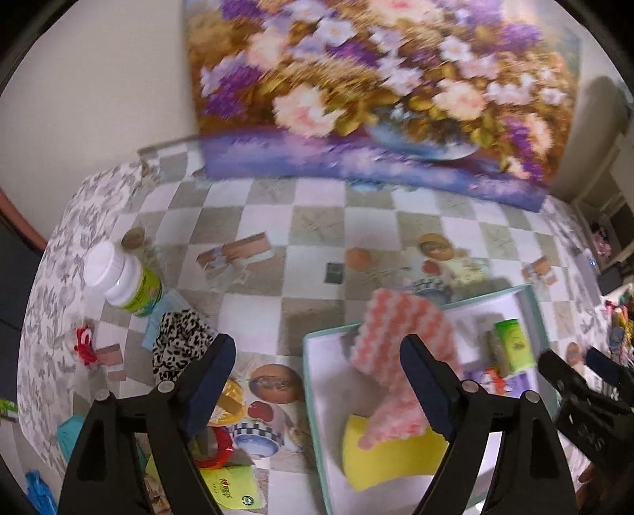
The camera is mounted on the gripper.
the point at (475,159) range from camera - 0.271 metres
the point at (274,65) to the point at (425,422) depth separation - 0.063 metres
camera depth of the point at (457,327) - 0.232 metres
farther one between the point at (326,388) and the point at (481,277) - the point at (481,277)
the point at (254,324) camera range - 0.243 metres
